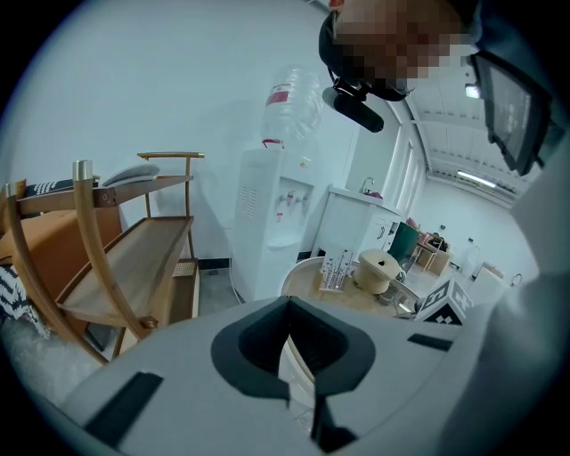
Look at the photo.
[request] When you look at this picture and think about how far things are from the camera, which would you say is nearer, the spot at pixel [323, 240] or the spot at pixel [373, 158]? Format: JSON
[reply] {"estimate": "spot at pixel [323, 240]"}
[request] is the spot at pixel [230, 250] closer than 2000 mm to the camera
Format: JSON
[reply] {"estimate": true}
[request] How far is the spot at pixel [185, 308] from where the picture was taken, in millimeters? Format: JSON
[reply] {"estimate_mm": 535}
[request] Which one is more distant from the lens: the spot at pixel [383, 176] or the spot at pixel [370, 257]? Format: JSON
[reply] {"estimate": "spot at pixel [383, 176]"}
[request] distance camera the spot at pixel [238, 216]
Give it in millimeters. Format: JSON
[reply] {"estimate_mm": 673}
